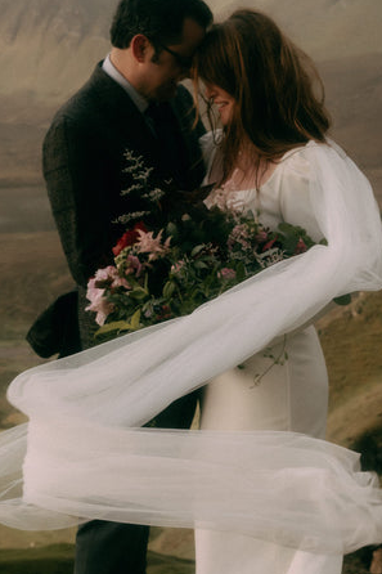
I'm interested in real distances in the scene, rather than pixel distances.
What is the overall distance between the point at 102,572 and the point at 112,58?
2026mm

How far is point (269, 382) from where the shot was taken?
11.5ft

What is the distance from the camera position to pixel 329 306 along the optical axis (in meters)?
3.49

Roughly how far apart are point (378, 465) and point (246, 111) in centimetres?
839

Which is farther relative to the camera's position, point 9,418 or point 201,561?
point 9,418

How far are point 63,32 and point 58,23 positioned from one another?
2.66ft

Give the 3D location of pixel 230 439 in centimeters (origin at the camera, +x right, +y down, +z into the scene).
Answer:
(14, 52, 339)

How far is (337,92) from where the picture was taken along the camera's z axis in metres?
35.1

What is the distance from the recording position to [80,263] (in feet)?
12.6

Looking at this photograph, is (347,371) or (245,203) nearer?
(245,203)

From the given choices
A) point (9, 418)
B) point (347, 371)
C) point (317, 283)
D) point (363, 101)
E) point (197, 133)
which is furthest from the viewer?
point (363, 101)

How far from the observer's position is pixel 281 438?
341 cm

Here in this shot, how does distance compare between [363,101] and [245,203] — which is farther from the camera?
[363,101]

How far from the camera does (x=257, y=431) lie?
3.44 m

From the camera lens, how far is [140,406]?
3.35 metres

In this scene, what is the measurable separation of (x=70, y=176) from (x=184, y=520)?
4.44 ft

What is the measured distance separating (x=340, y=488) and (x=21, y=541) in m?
11.5

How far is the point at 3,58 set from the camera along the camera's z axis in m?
50.1

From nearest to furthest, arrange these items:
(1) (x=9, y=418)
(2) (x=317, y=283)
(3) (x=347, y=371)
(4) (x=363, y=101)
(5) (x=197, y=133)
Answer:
(2) (x=317, y=283) → (5) (x=197, y=133) → (3) (x=347, y=371) → (1) (x=9, y=418) → (4) (x=363, y=101)

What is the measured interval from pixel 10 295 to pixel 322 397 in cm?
2268

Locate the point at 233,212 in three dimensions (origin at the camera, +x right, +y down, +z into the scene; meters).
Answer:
(0.15, -0.26, 3.52)

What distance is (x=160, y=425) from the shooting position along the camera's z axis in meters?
3.74

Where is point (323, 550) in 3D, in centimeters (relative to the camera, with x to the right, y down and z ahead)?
(45, 90, 337)
